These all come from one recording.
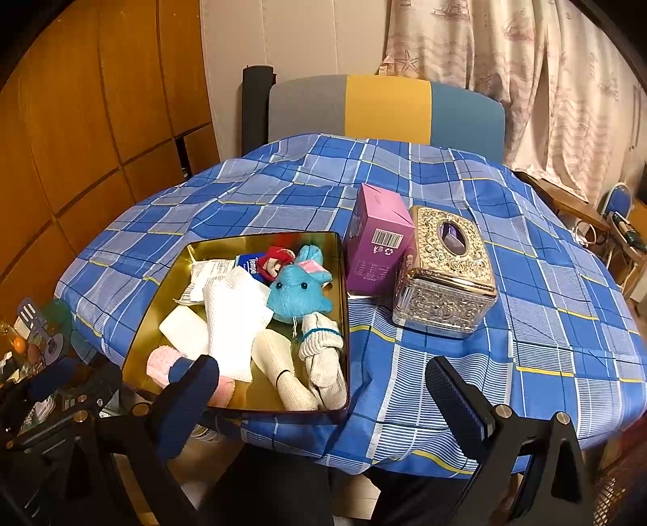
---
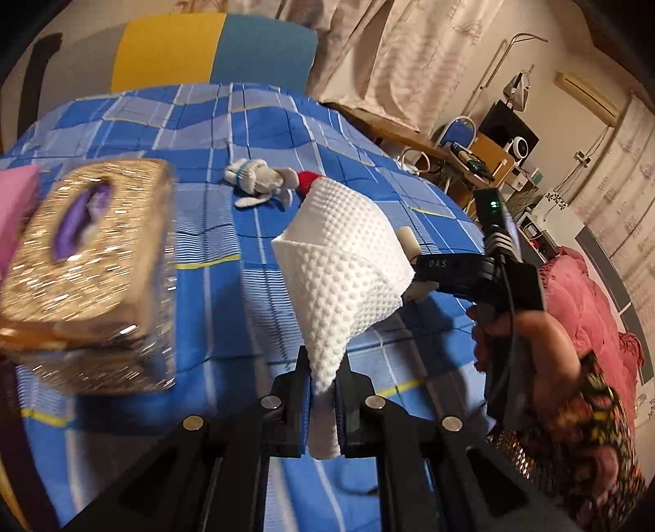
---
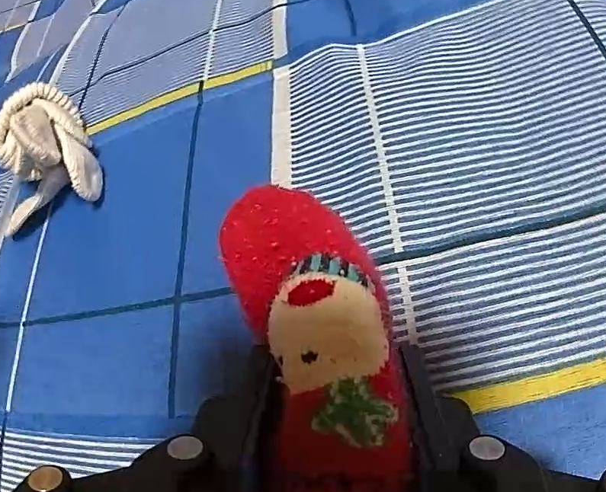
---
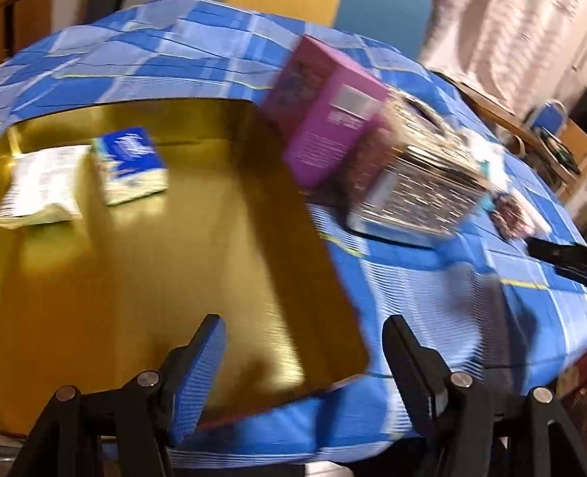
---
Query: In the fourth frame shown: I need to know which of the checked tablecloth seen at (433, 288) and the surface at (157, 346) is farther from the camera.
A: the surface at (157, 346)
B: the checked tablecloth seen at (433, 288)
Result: B
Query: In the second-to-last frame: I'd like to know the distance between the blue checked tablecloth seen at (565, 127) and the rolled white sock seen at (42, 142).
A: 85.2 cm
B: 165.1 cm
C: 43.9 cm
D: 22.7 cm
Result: D
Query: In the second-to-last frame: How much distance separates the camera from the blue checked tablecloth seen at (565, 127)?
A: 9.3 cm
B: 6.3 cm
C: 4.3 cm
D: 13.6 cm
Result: D
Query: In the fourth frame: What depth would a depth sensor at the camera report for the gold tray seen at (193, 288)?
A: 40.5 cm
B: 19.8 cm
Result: B
